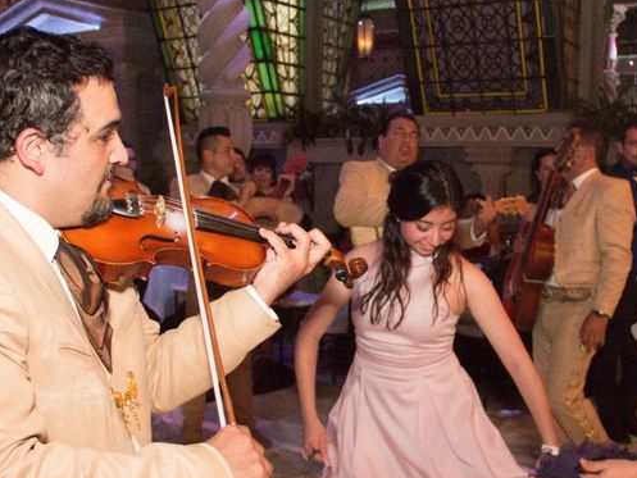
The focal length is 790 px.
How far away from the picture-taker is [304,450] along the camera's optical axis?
8.37 ft

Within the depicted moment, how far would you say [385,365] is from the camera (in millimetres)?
2537

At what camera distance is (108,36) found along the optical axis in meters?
9.01

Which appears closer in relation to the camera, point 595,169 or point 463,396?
point 463,396

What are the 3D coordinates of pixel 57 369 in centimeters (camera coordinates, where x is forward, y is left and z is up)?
(121, 40, -20)

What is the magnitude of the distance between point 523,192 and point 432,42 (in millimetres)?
1636

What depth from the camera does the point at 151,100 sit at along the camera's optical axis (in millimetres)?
9274

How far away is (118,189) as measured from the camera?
2085mm

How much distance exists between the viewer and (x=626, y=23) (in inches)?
538

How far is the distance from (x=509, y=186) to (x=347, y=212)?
11.7 feet

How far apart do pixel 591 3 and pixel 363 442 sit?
607 cm

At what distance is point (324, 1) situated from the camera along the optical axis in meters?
9.23

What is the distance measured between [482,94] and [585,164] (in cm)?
359

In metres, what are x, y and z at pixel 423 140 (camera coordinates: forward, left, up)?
(7.54, -0.99, 0.93)

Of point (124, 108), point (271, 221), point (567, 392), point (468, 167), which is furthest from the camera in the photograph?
point (124, 108)

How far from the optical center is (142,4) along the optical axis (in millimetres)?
9235

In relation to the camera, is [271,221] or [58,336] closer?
[58,336]

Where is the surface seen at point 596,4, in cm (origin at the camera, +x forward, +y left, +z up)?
(735, -254, 214)

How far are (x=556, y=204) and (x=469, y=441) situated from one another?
1.94 metres

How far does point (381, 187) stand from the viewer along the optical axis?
4136mm

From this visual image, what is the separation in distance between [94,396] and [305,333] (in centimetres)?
142

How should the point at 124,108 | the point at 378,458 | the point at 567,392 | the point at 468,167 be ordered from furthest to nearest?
the point at 124,108
the point at 468,167
the point at 567,392
the point at 378,458

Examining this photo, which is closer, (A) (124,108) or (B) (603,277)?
(B) (603,277)
